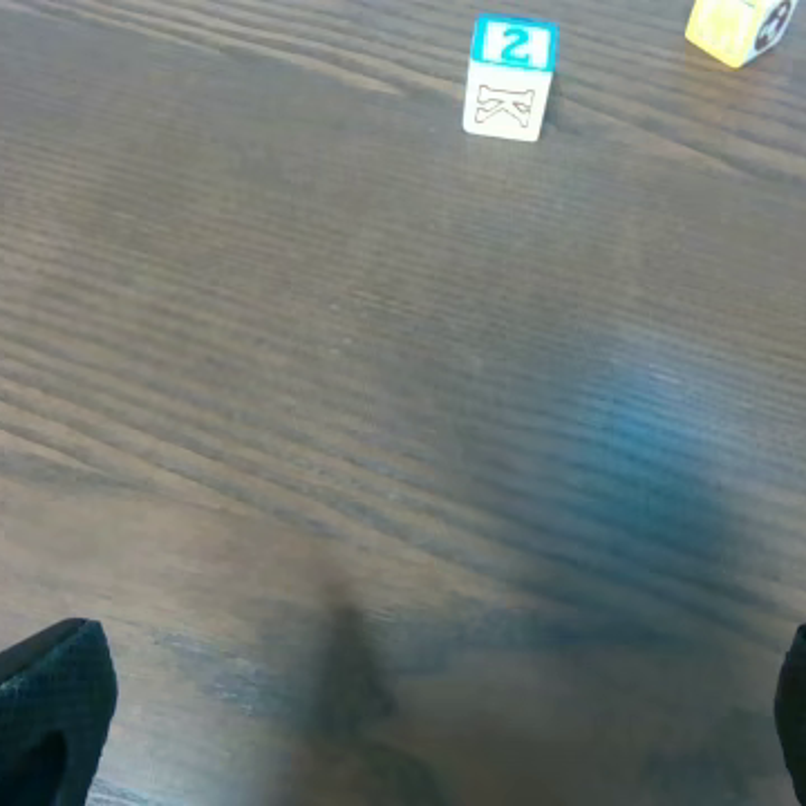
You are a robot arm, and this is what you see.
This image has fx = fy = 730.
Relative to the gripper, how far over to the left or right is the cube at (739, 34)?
4.9 inches right

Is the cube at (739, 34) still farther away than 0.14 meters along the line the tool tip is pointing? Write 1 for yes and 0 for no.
1

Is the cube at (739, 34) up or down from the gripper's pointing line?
up

